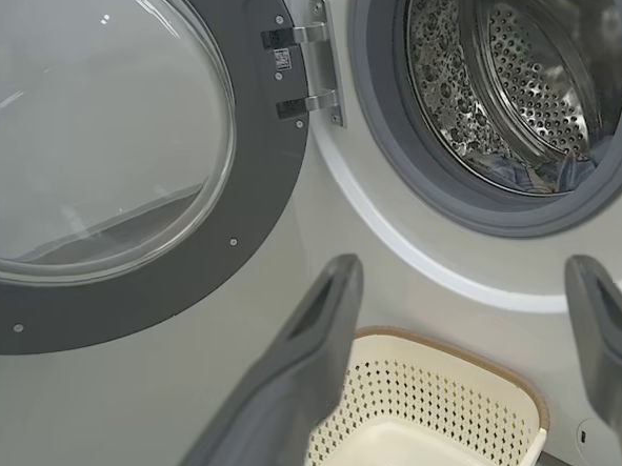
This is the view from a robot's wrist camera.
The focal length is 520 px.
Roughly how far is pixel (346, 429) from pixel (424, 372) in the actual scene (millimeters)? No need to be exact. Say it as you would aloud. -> one hundred thirty-six millimetres
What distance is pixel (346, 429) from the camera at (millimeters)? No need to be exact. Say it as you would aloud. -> six hundred eighty-seven millimetres
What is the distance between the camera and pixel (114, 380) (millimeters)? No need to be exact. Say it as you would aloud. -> nine hundred thirty millimetres
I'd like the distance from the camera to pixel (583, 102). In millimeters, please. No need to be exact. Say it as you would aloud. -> seven hundred ten millimetres
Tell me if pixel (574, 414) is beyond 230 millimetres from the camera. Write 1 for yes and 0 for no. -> 1
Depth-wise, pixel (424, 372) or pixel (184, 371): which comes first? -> pixel (424, 372)
